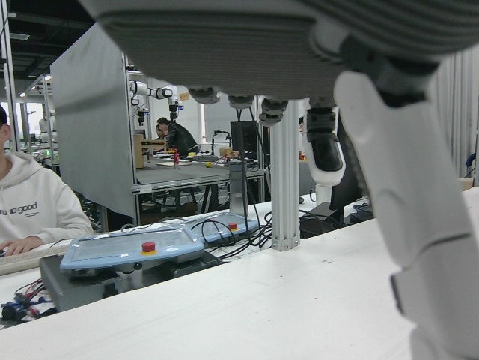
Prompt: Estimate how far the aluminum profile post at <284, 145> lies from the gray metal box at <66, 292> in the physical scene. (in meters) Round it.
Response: It's about 0.52 meters.

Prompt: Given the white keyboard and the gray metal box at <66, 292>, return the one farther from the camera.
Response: I think the white keyboard.

